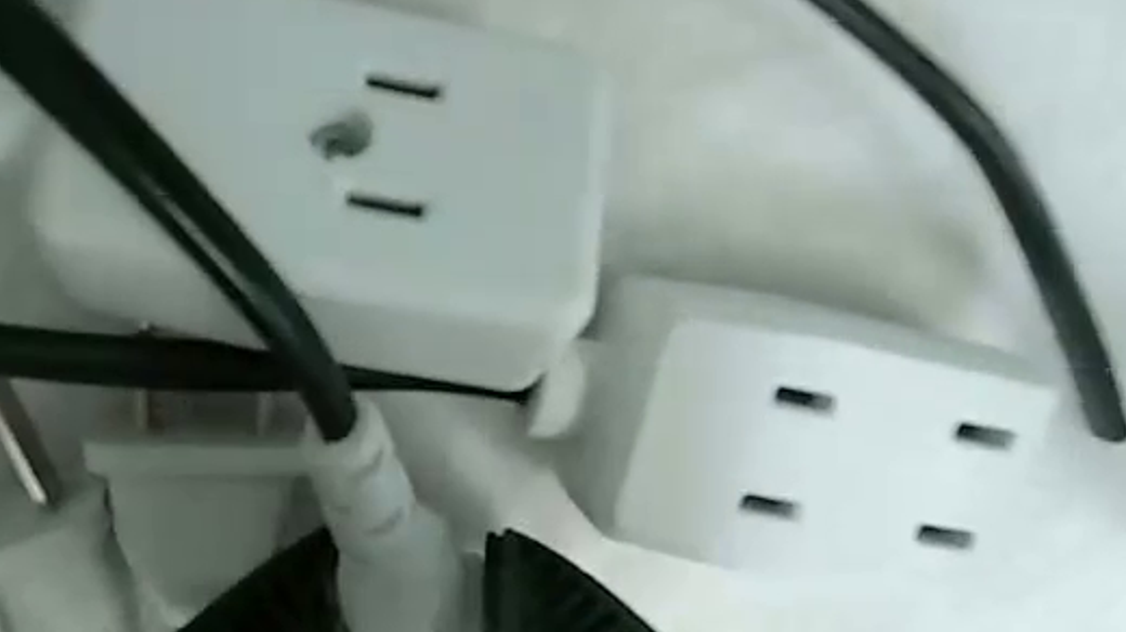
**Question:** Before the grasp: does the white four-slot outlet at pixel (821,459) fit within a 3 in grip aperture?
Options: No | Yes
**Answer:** Yes

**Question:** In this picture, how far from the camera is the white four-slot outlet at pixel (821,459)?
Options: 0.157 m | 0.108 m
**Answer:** 0.108 m

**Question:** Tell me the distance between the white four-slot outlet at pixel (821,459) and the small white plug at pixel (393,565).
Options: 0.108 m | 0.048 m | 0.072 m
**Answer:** 0.048 m

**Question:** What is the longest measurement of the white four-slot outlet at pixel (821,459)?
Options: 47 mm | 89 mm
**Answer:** 47 mm

